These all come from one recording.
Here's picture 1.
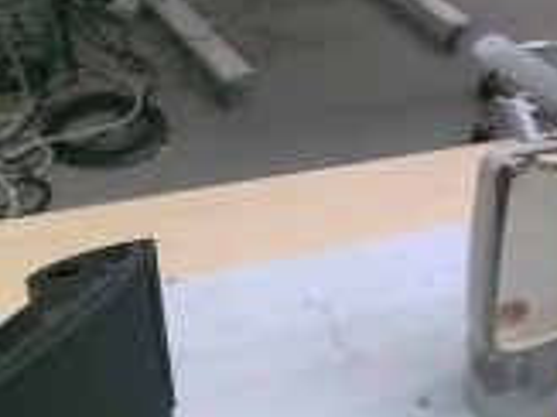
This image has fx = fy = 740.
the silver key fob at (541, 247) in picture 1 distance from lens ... 20.2 cm
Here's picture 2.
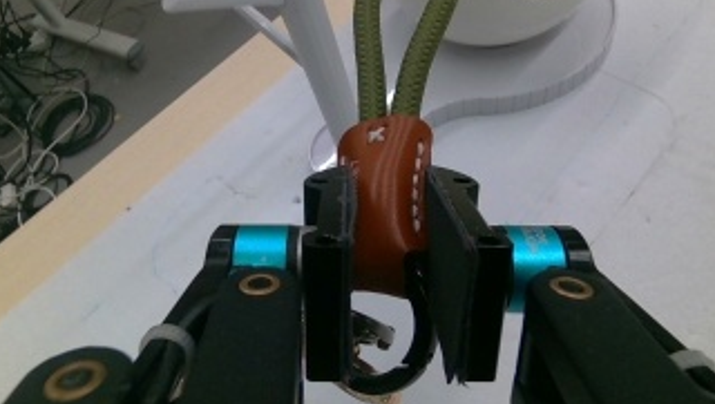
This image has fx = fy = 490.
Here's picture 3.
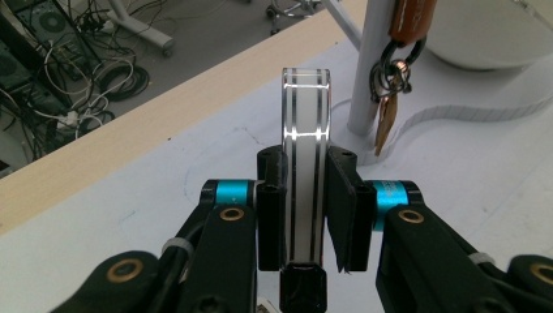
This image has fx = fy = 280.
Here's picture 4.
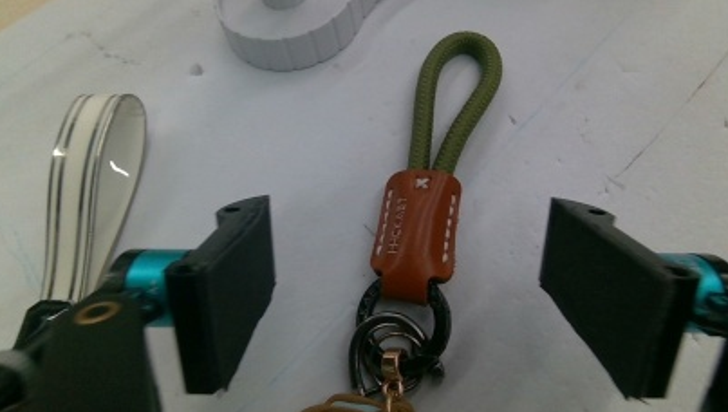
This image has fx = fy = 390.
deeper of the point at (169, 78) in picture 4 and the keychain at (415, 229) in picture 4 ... the point at (169, 78) in picture 4
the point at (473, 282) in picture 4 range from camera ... 11.9 cm
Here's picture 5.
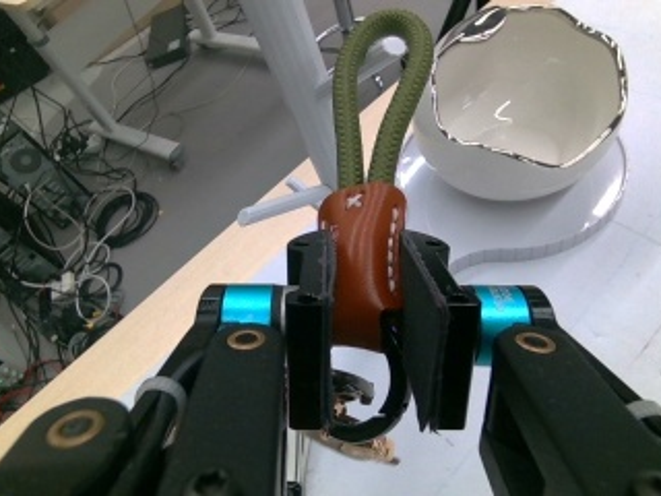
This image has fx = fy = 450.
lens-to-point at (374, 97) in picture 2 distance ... 10.1 cm
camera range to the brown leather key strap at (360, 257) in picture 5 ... 8.9 cm
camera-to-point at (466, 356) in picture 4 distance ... 11.1 cm
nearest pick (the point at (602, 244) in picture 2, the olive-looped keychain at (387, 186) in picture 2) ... the olive-looped keychain at (387, 186) in picture 2
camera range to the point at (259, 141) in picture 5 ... 150.5 cm
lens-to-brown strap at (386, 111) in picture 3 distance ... 17.2 cm
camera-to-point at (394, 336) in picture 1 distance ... 30.7 cm
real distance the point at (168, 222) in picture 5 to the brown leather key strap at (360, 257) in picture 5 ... 141.6 cm
